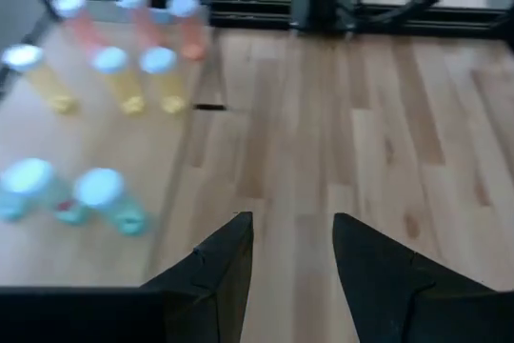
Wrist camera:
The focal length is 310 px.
Do you need to move left to be aligned with the pink bottle at (69, 13)?

Yes.

Do you need to move left to be aligned with the white cap at (24, 55)?

Yes.

Where along the depth axis is the pink bottle at (69, 13), counting from the camera? Round it. Tell me briefly.

0.30 meters or so.

In the wrist cam view, is the pink bottle at (69, 13) up or down from where the gripper points, and by how much? Round it. Tell me briefly.

Should be 0.10 meters up.

